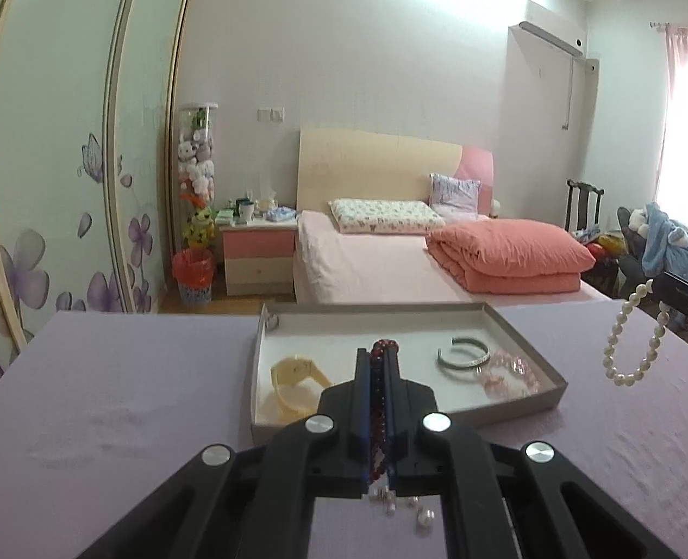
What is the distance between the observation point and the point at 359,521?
0.20m

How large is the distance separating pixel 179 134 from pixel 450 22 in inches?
81.45

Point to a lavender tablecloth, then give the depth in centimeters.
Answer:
[106,384], 29.5 centimeters

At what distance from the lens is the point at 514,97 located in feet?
7.14

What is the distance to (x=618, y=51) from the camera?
1.67 m

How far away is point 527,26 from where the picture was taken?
1796mm

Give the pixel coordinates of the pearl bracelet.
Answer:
(628, 346)

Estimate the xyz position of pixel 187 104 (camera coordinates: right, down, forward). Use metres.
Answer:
(-1.056, -1.130, 1.798)

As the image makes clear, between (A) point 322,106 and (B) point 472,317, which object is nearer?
(B) point 472,317

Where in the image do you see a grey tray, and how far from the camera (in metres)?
(536, 357), 0.354 metres

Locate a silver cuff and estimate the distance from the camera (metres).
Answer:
(465,360), 0.394 metres

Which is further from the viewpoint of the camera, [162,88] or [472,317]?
[162,88]

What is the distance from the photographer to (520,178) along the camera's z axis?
2469 mm

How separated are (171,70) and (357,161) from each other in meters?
1.42

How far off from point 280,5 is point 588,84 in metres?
2.84

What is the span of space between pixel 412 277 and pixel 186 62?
6.482 feet

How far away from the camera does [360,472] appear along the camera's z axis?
0.217 ft

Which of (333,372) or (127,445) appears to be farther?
(333,372)

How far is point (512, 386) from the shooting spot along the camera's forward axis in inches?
13.22

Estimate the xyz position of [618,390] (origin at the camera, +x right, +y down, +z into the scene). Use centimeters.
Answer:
(36.5, 15.4, 31.8)

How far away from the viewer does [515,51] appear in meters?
2.00

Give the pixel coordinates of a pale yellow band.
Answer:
(296, 379)
